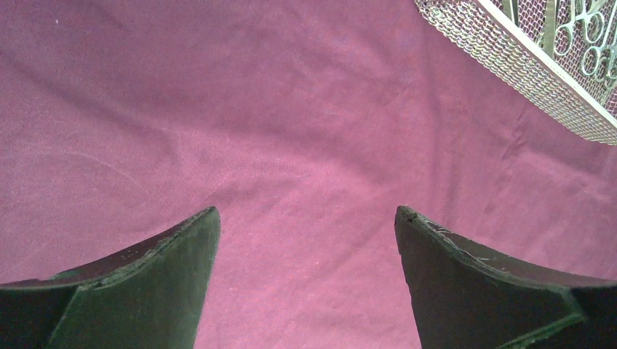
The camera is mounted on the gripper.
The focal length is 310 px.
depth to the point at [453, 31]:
25.4 centimeters
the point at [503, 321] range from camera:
6.6 centimeters
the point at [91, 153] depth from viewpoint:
19.3 centimeters
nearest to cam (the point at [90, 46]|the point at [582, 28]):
the point at [90, 46]
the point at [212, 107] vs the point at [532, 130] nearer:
the point at [212, 107]
